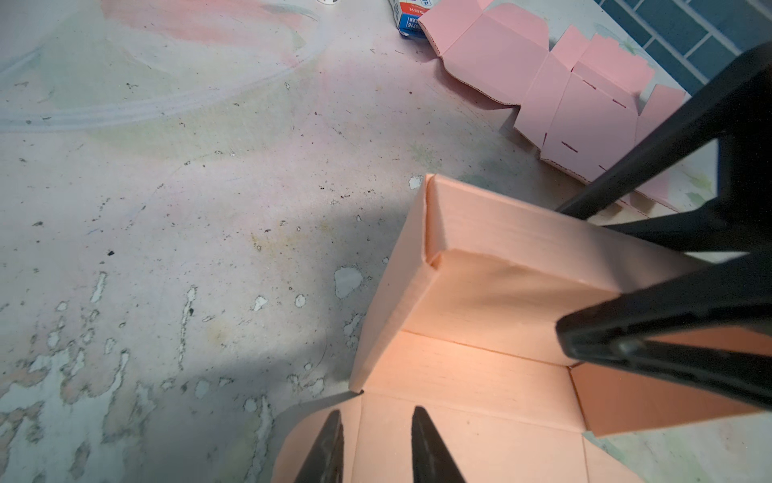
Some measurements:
Is the peach paper box located at (494,264) left or right of the gripper, and by how much? Roughly is fine.
I'd say 4 cm right.

Where along the depth axis is the peach paper box located at (494,264), counting from the camera? Roughly is fine.
About 8 cm.

need the TCP aimed at the peach paper box located at (494,264), camera frame up or down?
It has to go up to point at the peach paper box located at (494,264).

